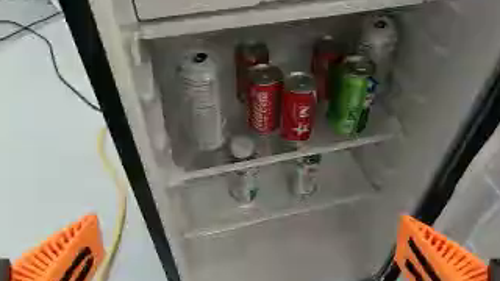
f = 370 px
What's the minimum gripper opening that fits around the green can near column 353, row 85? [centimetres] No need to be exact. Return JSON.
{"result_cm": 6}

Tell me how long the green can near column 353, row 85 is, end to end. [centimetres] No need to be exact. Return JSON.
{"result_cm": 13}

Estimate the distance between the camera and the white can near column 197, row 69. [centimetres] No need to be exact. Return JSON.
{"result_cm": 50}

